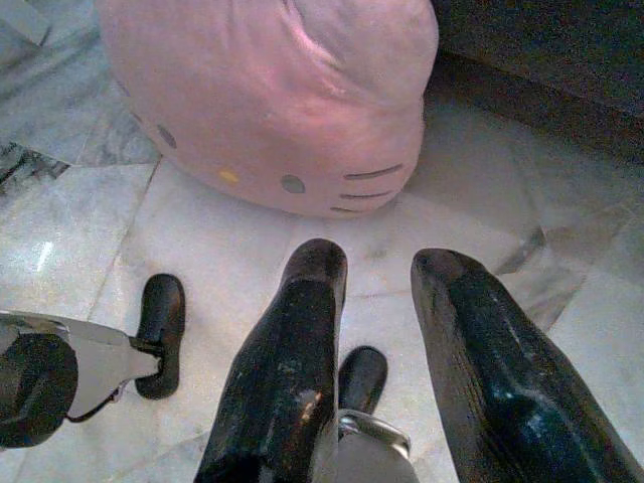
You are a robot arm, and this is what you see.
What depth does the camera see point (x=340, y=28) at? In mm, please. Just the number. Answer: 343
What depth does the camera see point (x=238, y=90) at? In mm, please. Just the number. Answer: 409
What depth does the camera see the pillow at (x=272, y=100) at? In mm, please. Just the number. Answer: 403
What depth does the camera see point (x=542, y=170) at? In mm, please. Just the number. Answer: 640
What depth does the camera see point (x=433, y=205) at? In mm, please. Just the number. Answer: 646
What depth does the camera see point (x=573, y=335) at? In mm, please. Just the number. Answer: 602
